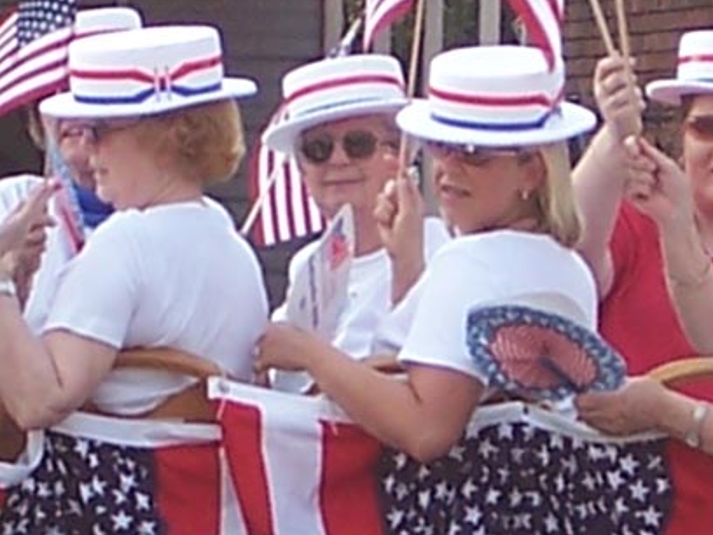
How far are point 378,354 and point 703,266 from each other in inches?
23.8

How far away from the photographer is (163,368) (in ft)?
21.5

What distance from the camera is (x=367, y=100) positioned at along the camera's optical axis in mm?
8323

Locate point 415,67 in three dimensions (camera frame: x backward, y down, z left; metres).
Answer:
(-8.78, -0.42, -0.12)

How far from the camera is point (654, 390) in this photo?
641 cm

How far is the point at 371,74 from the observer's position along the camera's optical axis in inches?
332

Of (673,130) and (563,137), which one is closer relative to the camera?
(563,137)

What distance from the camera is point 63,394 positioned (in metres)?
6.35

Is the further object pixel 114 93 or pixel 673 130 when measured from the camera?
pixel 673 130

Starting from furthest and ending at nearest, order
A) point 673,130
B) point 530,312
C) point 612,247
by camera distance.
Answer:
point 673,130 > point 612,247 > point 530,312

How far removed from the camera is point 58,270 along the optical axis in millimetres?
6991

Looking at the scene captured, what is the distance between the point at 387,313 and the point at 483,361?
149 cm

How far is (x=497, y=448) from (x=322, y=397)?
0.29 m

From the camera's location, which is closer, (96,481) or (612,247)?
(96,481)

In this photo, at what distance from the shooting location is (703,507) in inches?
260

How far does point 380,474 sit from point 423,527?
0.11m

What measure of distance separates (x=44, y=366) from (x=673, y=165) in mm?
1439

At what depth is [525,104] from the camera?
6704 millimetres

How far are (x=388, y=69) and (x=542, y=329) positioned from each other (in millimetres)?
2272

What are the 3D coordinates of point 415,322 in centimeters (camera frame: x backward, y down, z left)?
(-654, 9, -9)

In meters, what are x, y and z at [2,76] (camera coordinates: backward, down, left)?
(-8.94, -0.41, 0.75)

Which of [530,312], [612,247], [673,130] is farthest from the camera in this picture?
[673,130]

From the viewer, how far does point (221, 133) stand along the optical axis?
6.93 metres
